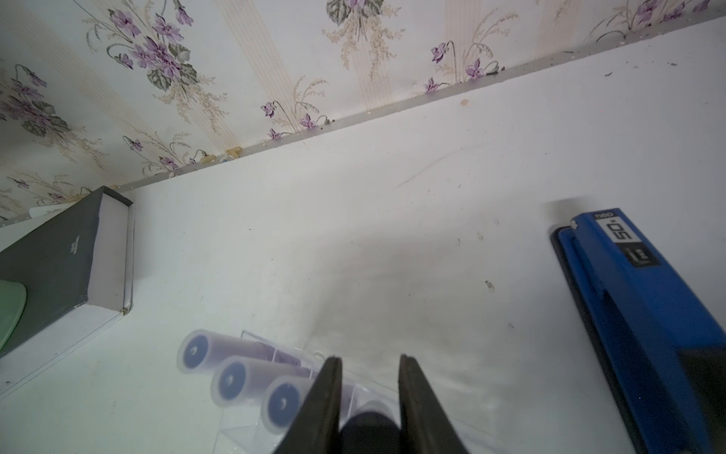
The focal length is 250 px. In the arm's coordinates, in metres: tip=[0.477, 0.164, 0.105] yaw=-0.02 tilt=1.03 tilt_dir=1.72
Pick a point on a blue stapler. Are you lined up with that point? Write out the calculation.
Blue stapler: at (656, 336)
Spot straight below the gripper: (404, 380)
Offset right in the picture ≈ 0.130 m
Offset up in the picture ≈ 0.016 m
Picture right, in the arm's axes = (cos(yaw), sin(yaw)) = (cos(-0.02), sin(-0.02)) = (1.000, -0.020)
Picture up, in the arm's axes = (-sin(yaw), cos(yaw)) = (0.020, 1.000)
Move = offset right · picture right + offset up · picture up = 0.130 · (1.000, -0.020) + 0.016 · (0.020, 1.000) = (0.130, 0.013) m
Goal = tip + move = (0.477, 0.164) + (0.130, 0.013) = (0.607, 0.177) m
Distance to move = √(0.130² + 0.013²) = 0.131 m
Lined up (within 0.02 m)? 0.131 ≥ 0.02, so no
